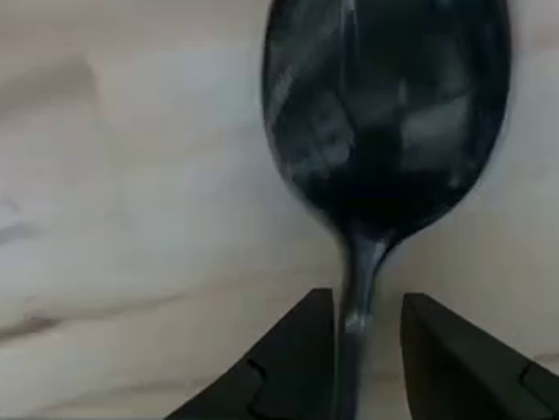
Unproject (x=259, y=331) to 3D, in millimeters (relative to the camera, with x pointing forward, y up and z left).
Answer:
(114, -26, 4)

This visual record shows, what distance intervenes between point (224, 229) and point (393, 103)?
0.139 ft

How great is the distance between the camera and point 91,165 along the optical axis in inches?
4.49

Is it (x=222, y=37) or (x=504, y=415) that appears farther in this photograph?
(x=222, y=37)

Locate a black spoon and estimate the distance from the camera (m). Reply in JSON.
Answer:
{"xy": [386, 69], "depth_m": 0.094}

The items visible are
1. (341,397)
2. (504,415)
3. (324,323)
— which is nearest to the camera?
(504,415)

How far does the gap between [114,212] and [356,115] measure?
54 mm

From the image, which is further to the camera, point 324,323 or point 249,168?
point 249,168

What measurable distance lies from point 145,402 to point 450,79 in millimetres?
91

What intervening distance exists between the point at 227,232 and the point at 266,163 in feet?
0.053

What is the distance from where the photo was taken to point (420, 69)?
94mm

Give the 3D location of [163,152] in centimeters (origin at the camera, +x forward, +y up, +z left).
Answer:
(11.2, 1.2, 2.3)

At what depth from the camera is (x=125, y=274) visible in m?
0.116

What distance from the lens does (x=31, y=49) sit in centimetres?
11.2

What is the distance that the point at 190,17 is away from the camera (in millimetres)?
108

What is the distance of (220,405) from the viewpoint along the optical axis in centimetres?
6.1

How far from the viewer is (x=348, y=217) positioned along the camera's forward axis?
3.91 inches

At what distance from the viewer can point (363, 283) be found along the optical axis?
102 mm
